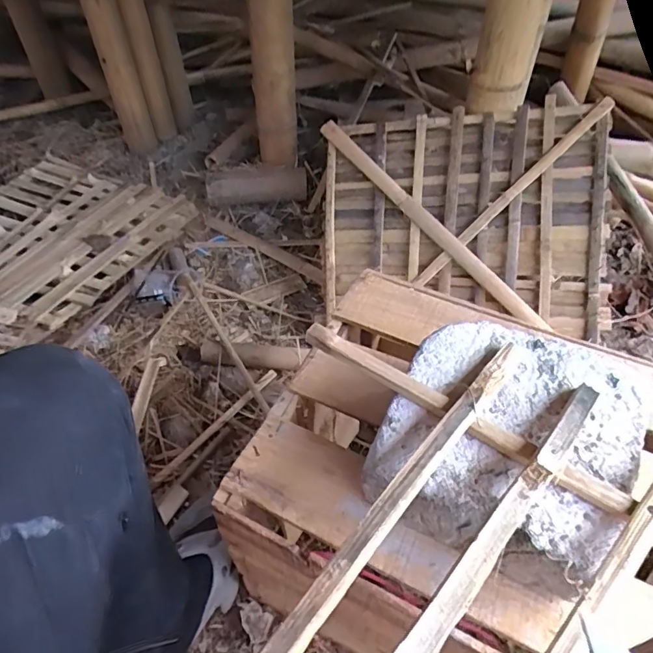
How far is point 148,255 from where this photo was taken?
3.786 feet

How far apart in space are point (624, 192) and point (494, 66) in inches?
18.33

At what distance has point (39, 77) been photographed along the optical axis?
164.2 cm

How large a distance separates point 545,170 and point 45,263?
1.035m

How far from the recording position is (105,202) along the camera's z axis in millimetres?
1297

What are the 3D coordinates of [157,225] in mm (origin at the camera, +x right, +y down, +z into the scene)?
(-432, -258, 1260)

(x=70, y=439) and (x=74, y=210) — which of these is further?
(x=74, y=210)

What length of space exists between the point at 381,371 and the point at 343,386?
11.6 cm

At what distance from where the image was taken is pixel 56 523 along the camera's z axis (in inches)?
12.69

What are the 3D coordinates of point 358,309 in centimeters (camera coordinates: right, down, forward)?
(4.0, -2.2, 62.1)

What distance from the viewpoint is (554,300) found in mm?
883

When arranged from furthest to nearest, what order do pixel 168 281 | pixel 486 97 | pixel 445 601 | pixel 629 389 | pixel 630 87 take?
pixel 630 87, pixel 168 281, pixel 486 97, pixel 629 389, pixel 445 601

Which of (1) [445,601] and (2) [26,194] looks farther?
(2) [26,194]

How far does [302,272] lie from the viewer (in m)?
1.159

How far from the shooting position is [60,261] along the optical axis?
1.074m

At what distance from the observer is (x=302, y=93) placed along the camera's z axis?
60.18 inches

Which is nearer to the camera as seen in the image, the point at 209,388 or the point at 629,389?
the point at 629,389

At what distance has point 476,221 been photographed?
91.5 cm

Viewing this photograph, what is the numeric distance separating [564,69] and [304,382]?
1318 millimetres

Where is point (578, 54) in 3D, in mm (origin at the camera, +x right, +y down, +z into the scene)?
(675, -727, 1322)

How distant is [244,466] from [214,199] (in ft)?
3.153

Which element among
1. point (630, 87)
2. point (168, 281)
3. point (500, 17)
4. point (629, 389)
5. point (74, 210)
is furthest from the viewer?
point (630, 87)

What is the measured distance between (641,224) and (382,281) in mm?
772
